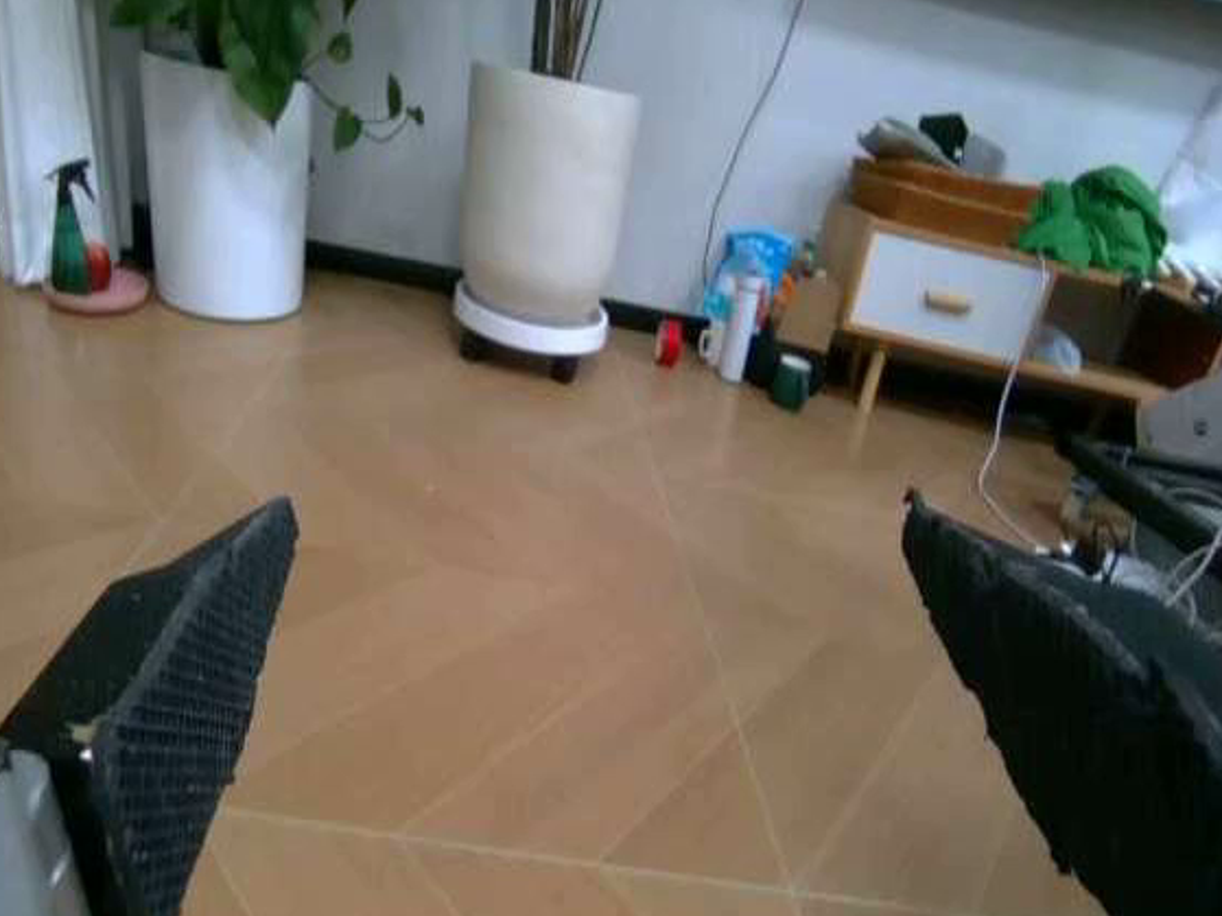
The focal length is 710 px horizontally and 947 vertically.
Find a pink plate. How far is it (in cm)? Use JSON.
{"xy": [127, 287], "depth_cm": 164.3}
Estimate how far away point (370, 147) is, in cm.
202.8
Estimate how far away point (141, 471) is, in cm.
111.8
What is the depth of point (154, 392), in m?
1.328
